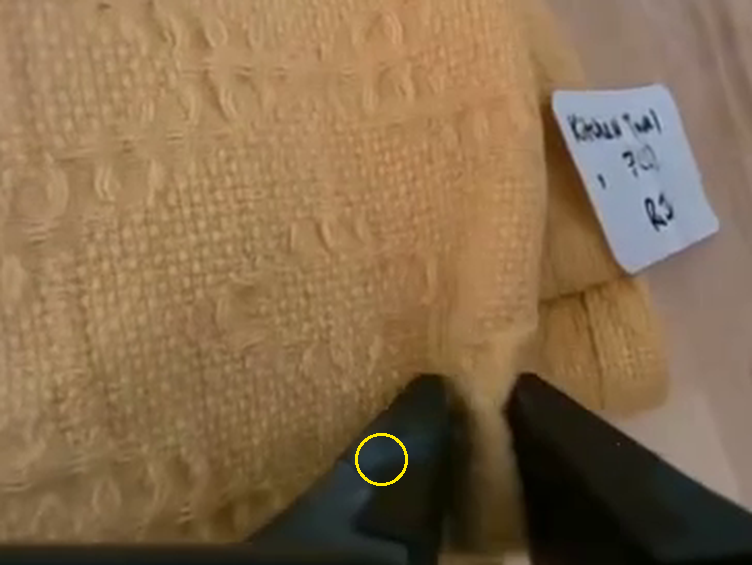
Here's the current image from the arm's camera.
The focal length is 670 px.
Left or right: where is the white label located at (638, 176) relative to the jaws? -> right
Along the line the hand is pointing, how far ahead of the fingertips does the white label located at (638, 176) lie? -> ~3.9cm
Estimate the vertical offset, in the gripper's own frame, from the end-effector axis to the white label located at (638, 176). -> 2.8cm up
